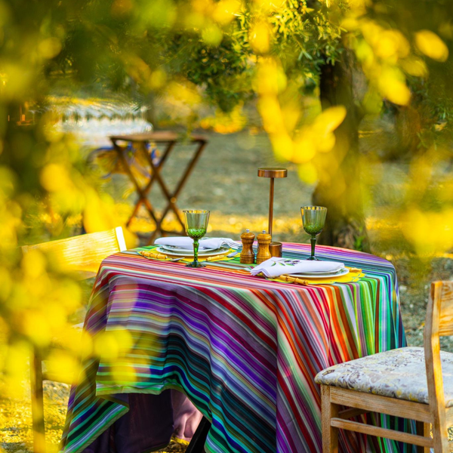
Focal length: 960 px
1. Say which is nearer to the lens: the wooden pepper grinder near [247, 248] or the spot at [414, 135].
spot at [414, 135]
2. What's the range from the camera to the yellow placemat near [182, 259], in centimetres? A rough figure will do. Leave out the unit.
324
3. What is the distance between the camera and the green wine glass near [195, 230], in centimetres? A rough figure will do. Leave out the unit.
311
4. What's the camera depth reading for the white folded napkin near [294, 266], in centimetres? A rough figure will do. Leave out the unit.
297
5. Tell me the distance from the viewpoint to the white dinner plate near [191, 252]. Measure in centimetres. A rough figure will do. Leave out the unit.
326
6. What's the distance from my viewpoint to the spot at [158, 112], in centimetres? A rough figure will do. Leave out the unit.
169
